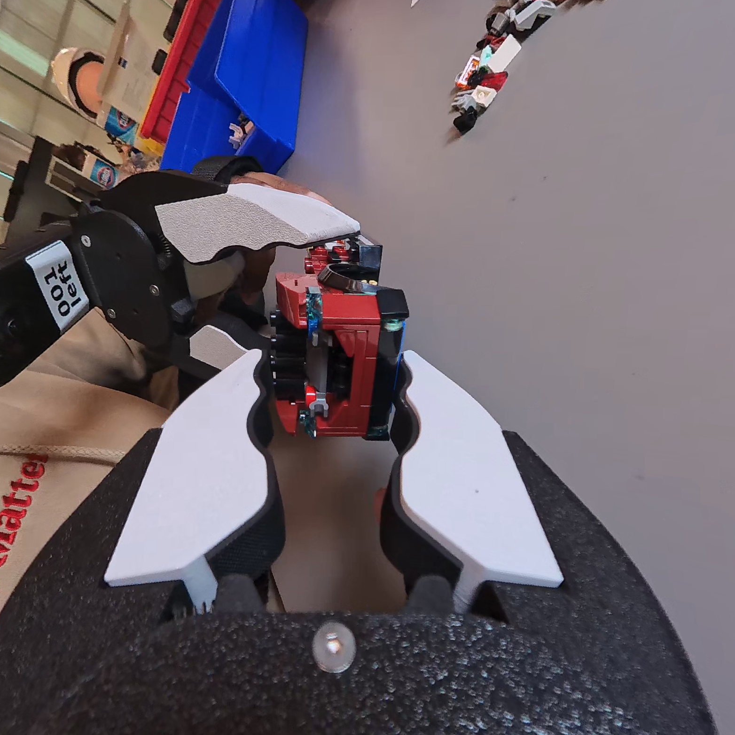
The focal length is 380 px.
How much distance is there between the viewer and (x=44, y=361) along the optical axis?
32.9 cm

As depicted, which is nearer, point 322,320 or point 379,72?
point 322,320

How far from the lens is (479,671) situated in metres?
0.05

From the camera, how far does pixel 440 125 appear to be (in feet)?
0.83

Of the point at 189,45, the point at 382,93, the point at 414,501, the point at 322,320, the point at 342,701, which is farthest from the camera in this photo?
the point at 189,45

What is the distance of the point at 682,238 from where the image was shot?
139 mm

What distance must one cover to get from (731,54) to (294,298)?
17.3 cm

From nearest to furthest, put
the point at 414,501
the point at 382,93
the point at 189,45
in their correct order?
1. the point at 414,501
2. the point at 382,93
3. the point at 189,45

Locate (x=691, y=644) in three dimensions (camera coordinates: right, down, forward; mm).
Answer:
(84, 73, 106)

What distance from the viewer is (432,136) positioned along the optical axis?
0.843 ft

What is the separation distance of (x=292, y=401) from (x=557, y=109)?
18.7cm

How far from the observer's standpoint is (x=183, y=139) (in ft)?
1.83

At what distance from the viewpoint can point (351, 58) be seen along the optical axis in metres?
0.39

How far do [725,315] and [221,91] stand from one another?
0.75 m

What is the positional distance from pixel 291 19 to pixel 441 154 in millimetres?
440

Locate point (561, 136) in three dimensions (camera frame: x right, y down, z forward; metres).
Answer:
(0.085, -0.104, 0.186)

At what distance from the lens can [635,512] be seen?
0.405 ft

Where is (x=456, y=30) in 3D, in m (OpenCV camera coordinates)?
(0.057, -0.229, 0.274)

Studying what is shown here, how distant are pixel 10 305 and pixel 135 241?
0.192ft

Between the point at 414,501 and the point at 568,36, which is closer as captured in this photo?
the point at 414,501

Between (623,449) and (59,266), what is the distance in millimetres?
253

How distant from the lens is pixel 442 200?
0.23 m

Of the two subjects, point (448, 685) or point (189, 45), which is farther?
point (189, 45)
